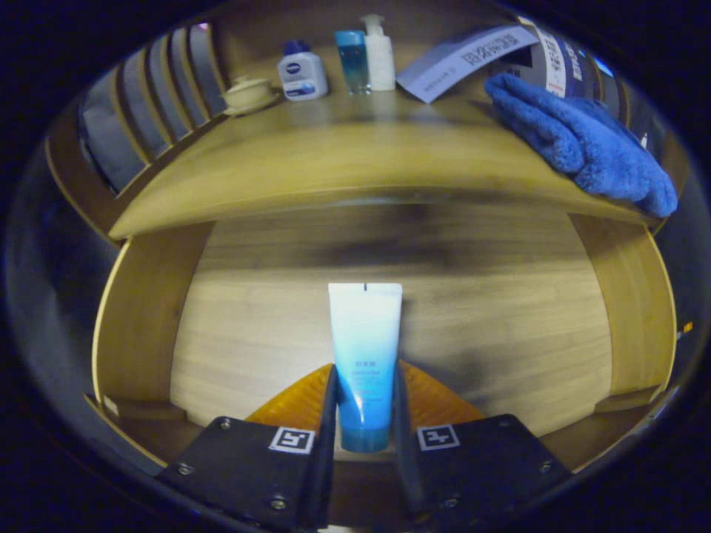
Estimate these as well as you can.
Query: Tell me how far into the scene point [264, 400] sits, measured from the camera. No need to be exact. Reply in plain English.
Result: It's roughly 16 cm from the lens.
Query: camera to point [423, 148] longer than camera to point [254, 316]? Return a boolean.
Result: false
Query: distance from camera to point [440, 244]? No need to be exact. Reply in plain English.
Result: I'd estimate 23 cm.
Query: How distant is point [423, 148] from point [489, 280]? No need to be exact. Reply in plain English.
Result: approx 15 cm
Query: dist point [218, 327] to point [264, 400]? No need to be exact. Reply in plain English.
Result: It comes to 9 cm.
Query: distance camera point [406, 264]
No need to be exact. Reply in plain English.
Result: I'd say 22 cm.
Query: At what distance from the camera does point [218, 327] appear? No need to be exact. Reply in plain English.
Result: It's roughly 20 cm from the lens.
